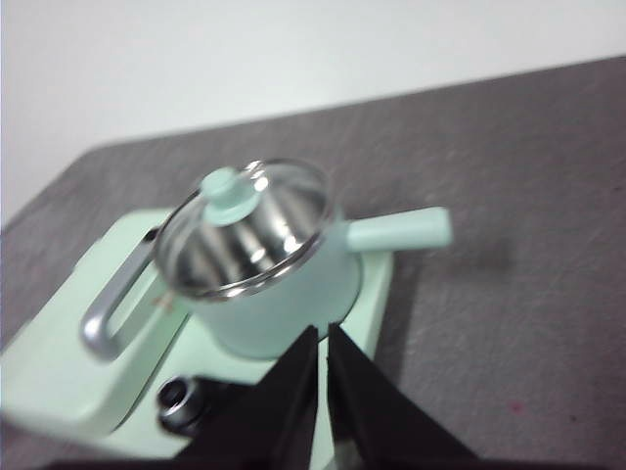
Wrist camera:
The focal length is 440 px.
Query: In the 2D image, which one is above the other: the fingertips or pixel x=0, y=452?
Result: the fingertips
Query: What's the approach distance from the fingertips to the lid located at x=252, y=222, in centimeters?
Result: roughly 22cm
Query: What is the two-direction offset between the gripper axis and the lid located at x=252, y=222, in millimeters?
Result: left by 53mm and down by 44mm
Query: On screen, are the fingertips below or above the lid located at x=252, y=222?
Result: below
